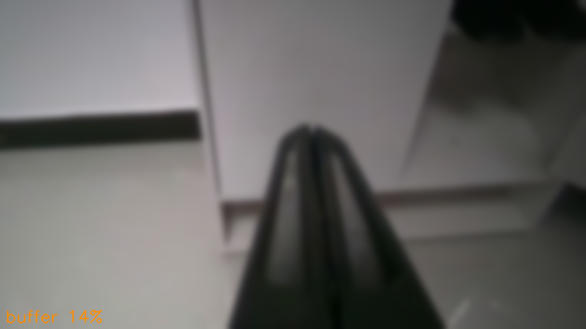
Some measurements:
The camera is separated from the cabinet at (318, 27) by 41 centimeters.
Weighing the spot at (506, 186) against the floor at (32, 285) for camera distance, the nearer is the floor at (32, 285).
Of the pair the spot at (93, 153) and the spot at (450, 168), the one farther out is the spot at (93, 153).
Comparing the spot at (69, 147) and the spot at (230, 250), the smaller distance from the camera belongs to the spot at (230, 250).
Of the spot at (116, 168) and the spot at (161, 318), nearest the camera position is the spot at (161, 318).
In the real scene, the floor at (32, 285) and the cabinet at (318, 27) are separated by 52 centimeters, point to point.
